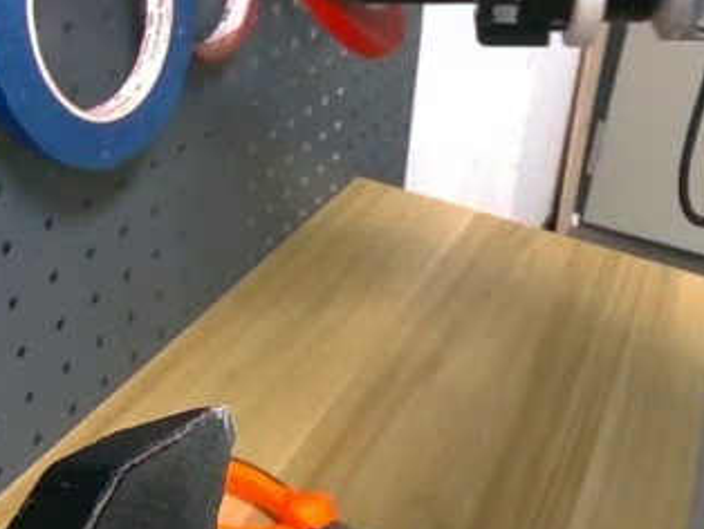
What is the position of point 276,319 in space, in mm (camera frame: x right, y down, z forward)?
(-43, 33, 525)

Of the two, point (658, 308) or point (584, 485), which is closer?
point (584, 485)

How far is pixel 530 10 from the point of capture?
33.7 centimetres

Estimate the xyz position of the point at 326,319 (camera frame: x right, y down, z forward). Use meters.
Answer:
(-0.015, 0.034, 0.530)

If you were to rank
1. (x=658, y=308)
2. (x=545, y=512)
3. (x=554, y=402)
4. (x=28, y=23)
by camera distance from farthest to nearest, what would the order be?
1. (x=658, y=308)
2. (x=554, y=402)
3. (x=545, y=512)
4. (x=28, y=23)

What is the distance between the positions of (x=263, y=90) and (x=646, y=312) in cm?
28.6

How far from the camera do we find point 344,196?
670 mm

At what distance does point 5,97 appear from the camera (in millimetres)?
309

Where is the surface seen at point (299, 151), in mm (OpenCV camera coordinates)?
(-33, -72, 589)

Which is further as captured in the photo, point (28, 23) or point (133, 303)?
point (133, 303)

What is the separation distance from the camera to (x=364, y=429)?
45.2 centimetres

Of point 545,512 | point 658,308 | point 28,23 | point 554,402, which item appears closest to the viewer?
point 28,23

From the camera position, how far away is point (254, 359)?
0.492m

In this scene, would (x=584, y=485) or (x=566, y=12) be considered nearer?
(x=566, y=12)

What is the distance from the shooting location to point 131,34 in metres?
0.380

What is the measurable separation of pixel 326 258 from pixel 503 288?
0.391ft

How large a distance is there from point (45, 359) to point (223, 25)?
174 mm

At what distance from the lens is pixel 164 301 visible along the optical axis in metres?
0.478

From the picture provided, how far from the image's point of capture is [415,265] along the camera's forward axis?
0.597 m

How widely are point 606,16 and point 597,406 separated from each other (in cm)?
23.3

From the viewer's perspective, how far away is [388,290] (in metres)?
0.568

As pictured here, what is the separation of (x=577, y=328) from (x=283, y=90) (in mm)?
233

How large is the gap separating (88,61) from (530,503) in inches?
10.82
